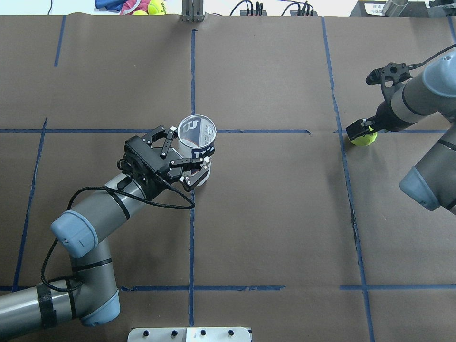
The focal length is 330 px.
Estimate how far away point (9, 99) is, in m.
0.93
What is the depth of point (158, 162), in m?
0.54
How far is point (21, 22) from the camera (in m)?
1.03
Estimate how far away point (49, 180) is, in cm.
84.8
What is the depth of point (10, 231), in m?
0.80
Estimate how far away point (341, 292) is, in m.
0.76
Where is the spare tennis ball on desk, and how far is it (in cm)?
(155, 7), 111.1 cm
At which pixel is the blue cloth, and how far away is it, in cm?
(116, 5), 117.4 cm
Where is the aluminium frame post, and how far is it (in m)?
(192, 10), 0.992 m
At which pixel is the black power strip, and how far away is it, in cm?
(244, 8), 114.8 cm
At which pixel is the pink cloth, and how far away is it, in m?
(127, 5), 1.168 m
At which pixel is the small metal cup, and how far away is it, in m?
(391, 6), 1.078 m
